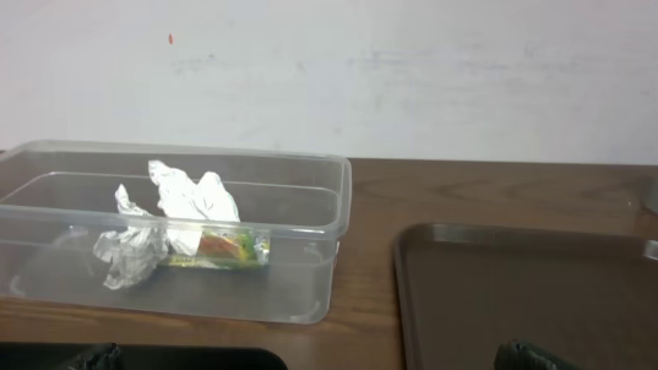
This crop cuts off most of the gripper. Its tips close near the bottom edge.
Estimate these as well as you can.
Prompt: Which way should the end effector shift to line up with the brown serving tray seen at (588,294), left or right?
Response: right

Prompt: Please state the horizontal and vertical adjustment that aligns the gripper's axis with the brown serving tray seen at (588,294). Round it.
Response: 25 cm to the right; 15 cm down

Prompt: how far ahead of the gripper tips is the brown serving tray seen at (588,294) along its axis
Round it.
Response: about 22 cm

